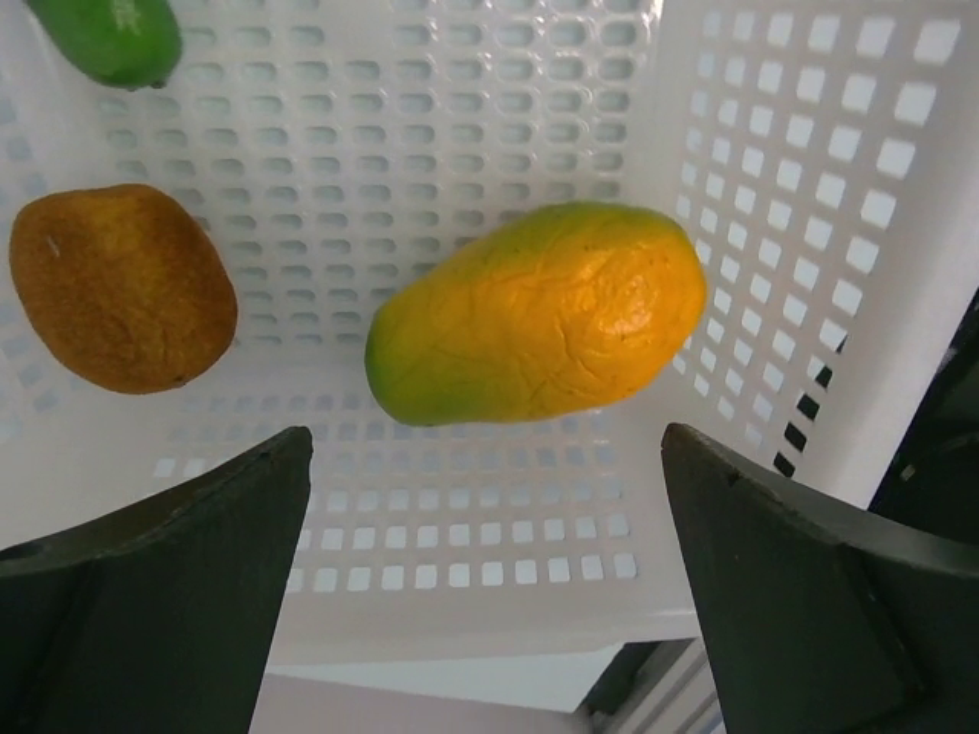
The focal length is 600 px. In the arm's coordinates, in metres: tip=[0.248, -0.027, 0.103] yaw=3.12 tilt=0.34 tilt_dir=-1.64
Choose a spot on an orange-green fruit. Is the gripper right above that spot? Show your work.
Orange-green fruit: pixel (536, 314)
Where the gripper would land: (486, 381)
Error right in the image ≈ 0.014 m
Error up in the image ≈ 0.023 m
Image right, in the arm's axes = (cos(yaw), sin(yaw)) = (cos(3.12), sin(3.12)) = (-1.000, 0.022)
Image up, in the arm's axes = (-sin(yaw), cos(yaw)) = (-0.022, -1.000)
Move = error right * image right + error up * image up = 0.014 * (-1.000, 0.022) + 0.023 * (-0.022, -1.000) = (-0.015, -0.023) m
New position = tip + move = (0.248, -0.027) + (-0.015, -0.023) = (0.233, -0.050) m
Distance to move = sqrt((-0.015)^2 + (-0.023)^2) = 0.027 m
Lined up (within 0.02 m)? 0.027 >= 0.02, so no
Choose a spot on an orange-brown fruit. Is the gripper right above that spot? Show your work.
Orange-brown fruit: pixel (123, 288)
Where the gripper would land: (486, 381)
Error right in the image ≈ -0.105 m
Error up in the image ≈ 0.026 m
Image right, in the arm's axes = (cos(yaw), sin(yaw)) = (cos(3.12), sin(3.12)) = (-1.000, 0.022)
Image up, in the arm's axes = (-sin(yaw), cos(yaw)) = (-0.022, -1.000)
Move = error right * image right + error up * image up = -0.105 * (-1.000, 0.022) + 0.026 * (-0.022, -1.000) = (0.104, -0.028) m
New position = tip + move = (0.248, -0.027) + (0.104, -0.028) = (0.352, -0.055) m
Distance to move = sqrt(0.104^2 + (-0.028)^2) = 0.108 m
Lined up (within 0.02 m)? 0.108 >= 0.02, so no
